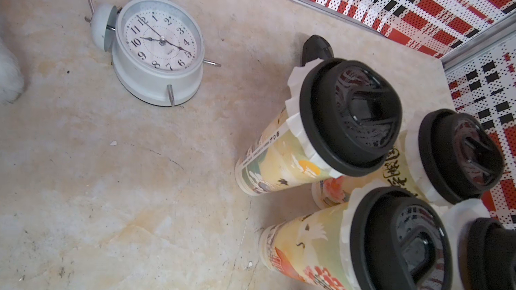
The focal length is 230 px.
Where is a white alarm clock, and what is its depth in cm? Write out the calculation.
Location: (149, 34)
Edges: (113, 63), (187, 13)
Apparent size = √((187 - 113)² + (63 - 13)²) = 89 px
Real size ≈ 11.2 cm
Distance = focal length × real size / apparent size = 230 × 11.2 / 89 = 28.9 cm
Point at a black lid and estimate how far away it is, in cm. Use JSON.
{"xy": [398, 242], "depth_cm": 14.4}
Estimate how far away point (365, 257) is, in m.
0.156
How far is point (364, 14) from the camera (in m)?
0.563
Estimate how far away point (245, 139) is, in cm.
34.6
